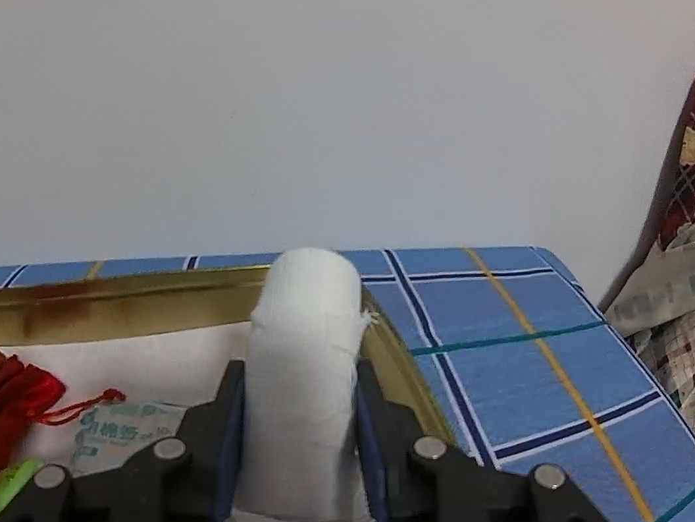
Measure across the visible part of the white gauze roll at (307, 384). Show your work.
Physical size ≈ 2.9 cm
Edges: (245, 380), (353, 388)
Size in the image = √((353 - 245)² + (388 - 380)²) = 108 px
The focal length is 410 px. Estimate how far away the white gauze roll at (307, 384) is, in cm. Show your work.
Distance from the camera = focal length · physical size / size in the image = 410 · 2.9 / 108 = 11.0 cm
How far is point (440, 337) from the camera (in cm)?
25.4
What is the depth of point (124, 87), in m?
0.251
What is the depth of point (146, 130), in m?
0.271
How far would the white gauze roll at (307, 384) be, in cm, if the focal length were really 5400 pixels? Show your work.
Distance from the camera = focal length · physical size / size in the image = 5400 · 2.9 / 108 = 145.0 cm
